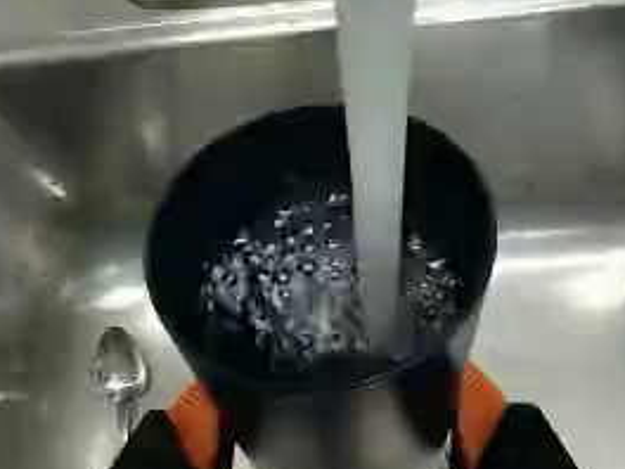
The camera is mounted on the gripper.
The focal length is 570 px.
Comparing point 604,230 with point 486,103, the object at greater depth is point 604,230.
Between point 576,105 and point 308,216, the one more in the foreground is point 308,216.
Comparing point 514,337 and point 323,88, the smaller distance from the camera belongs to point 323,88.
The distance between the lens and point 436,55 is 313 mm.
